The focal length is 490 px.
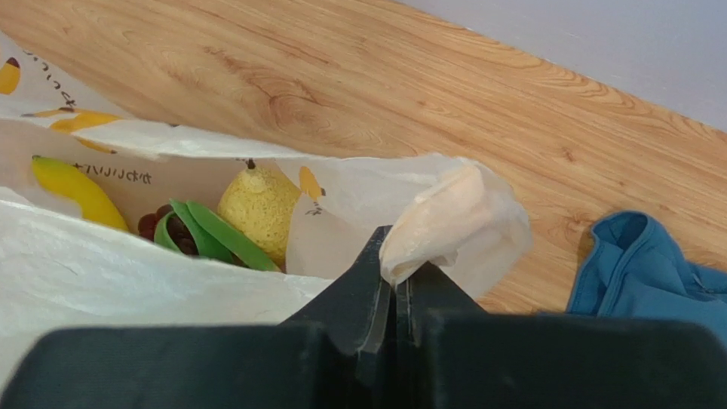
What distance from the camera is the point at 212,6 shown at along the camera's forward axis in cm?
49.8

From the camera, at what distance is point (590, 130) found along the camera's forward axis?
459 millimetres

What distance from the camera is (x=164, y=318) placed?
0.174 meters

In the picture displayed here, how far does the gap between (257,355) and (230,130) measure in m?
0.454

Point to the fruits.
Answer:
[256, 205]

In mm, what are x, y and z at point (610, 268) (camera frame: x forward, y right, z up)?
(410, 215, -55)

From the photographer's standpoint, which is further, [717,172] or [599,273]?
[717,172]

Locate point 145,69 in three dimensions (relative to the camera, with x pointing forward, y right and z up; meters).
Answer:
(0.481, -0.211, 0.132)

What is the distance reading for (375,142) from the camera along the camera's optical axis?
0.460 meters

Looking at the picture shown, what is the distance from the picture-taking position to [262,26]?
0.492 meters

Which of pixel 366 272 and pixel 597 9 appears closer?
pixel 366 272

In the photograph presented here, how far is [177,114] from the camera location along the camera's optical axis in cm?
46.9

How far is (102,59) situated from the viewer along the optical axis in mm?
484

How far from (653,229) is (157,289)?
0.388 metres

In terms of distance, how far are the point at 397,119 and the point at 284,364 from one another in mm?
443

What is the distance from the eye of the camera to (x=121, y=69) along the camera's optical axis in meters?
0.482

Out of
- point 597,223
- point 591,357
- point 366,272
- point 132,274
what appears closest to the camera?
point 591,357

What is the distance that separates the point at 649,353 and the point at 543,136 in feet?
1.512
